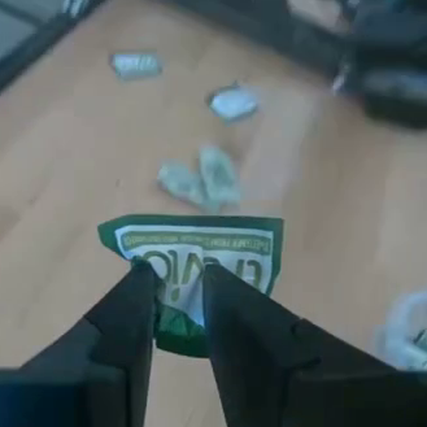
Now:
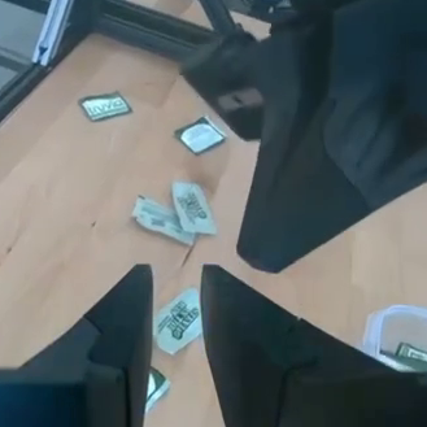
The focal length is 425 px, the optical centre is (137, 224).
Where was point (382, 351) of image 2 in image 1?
[406, 336]
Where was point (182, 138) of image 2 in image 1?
[212, 104]
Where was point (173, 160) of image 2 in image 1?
[202, 126]
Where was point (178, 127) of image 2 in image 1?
[209, 93]
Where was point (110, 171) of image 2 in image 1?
[137, 132]
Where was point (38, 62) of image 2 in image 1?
[67, 11]
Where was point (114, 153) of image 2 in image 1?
[142, 113]
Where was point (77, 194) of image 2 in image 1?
[102, 151]
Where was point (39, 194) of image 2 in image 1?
[63, 148]
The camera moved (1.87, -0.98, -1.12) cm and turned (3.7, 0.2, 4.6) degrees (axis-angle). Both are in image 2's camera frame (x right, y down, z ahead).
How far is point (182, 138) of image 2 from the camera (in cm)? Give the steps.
Same point in image 1: (212, 104)
Lens distortion: small
With the camera's turn undone = (212, 104) rotated by (-3.7, -0.2, -4.6) degrees = (201, 128)
Shift in x = 201 - 182 = 19 px
Pixels from centre = 201 - 137 = 64 px
Depth = (focal length * move right - pixels from centre * move ahead) / shift = (425 * 1.87 - 64 * (-1.12)) / 19 = (794.75 - (-71.68)) / 19 = 866.43 / 19 = 45.6 cm
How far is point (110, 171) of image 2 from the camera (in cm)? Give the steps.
Same point in image 1: (137, 132)
Lens distortion: small
With the camera's turn undone = (137, 132) rotated by (-3.7, -0.2, -4.6) degrees = (129, 161)
Shift in x = 129 - 110 = 19 px
Pixels from centre = 129 - 137 = -8 px
Depth = (focal length * move right - pixels from centre * move ahead) / shift = (425 * 1.87 - (-8) * (-1.12)) / 19 = (794.75 - 8.96) / 19 = 785.79 / 19 = 41.4 cm
